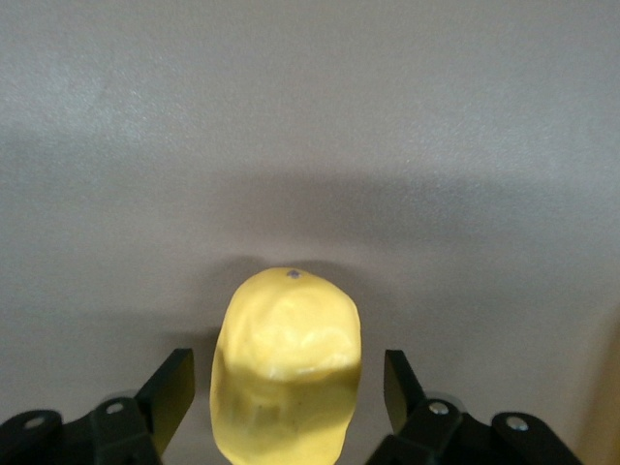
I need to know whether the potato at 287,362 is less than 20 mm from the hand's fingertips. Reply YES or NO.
NO.

